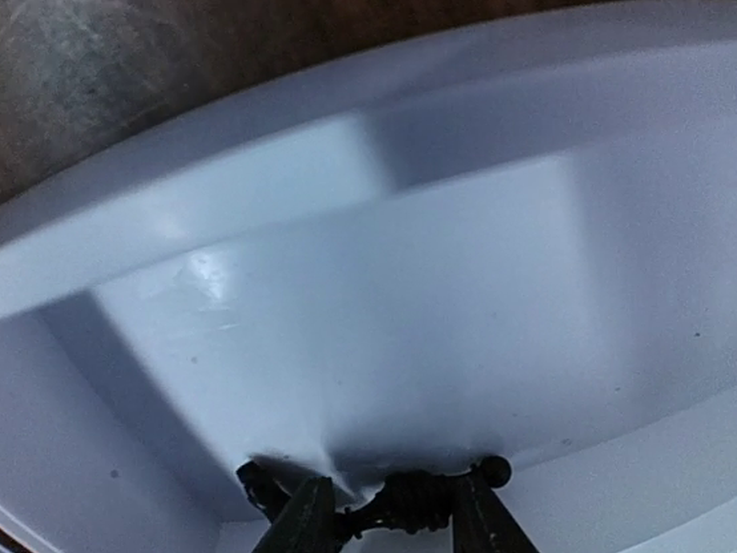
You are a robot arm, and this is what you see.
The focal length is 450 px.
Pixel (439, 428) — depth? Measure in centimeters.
9.5 cm.
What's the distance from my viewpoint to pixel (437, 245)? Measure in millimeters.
71 mm.
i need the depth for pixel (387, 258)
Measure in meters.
0.072 m.
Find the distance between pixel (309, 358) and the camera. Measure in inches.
3.2 in.
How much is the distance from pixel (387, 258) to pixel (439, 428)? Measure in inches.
1.8 in.
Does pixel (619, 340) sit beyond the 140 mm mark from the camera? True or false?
False.
